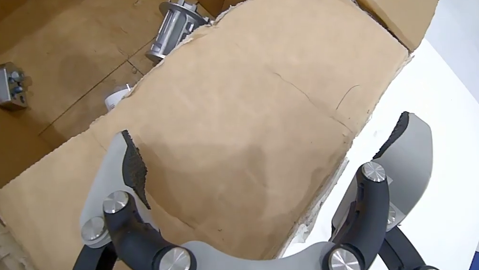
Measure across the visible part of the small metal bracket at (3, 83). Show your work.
Physical size ≈ 3.9 cm
Edges: (2, 64), (6, 109)
Apparent size = √((6 − 2)² + (109 − 64)²) = 45 px
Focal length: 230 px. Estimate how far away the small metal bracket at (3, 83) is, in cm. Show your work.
Distance = focal length × physical size / apparent size = 230 × 3.9 / 45 = 19.9 cm
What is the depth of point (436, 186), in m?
0.371
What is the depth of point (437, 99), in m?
0.406
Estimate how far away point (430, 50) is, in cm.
42.1
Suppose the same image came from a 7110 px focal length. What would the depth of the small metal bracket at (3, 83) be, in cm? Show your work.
Distance = focal length × physical size / apparent size = 7110 × 3.9 / 45 = 616.2 cm
